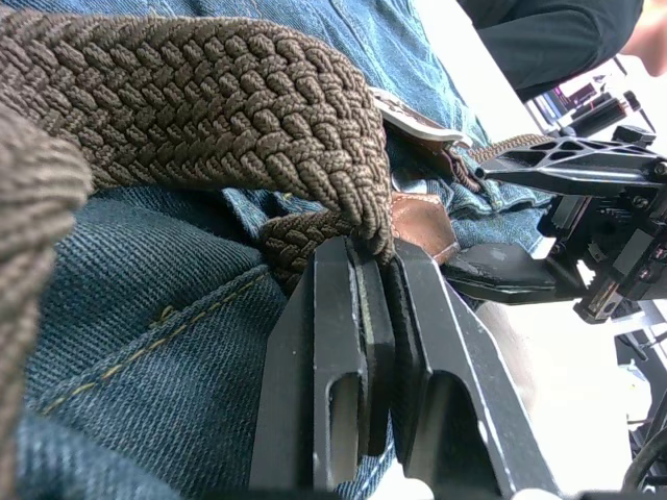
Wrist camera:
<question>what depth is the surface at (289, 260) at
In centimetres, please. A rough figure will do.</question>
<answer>about 11 centimetres</answer>
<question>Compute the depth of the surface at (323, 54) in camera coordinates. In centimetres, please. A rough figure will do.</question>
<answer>about 8 centimetres</answer>
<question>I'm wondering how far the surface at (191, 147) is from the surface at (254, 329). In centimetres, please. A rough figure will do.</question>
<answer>about 5 centimetres</answer>
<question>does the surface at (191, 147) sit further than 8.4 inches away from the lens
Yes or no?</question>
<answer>no</answer>
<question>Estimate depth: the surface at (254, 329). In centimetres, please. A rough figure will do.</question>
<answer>about 10 centimetres</answer>
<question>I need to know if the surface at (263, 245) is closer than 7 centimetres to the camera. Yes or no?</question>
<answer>no</answer>
